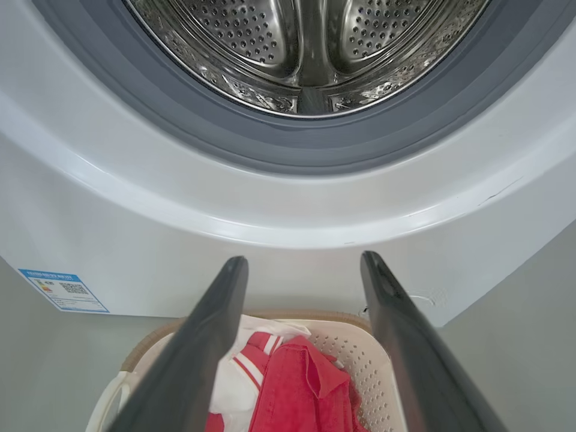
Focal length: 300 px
From the camera, how far is point (x=111, y=90) (millimeters)? -> Looks like 184 millimetres.
From the camera, how far is point (x=554, y=170) (millimeters)? -> Looks like 203 millimetres.
From the camera, how far is point (x=125, y=156) (millimeters)? -> Looks like 224 millimetres.
From the camera, how far is point (x=282, y=368) (millimeters)? -> Looks like 317 millimetres.
From the camera, how far is point (x=120, y=301) (millimeters)? -> Looks like 393 millimetres.
From the camera, how far is point (x=99, y=215) (millimeters)? -> Looks like 254 millimetres.
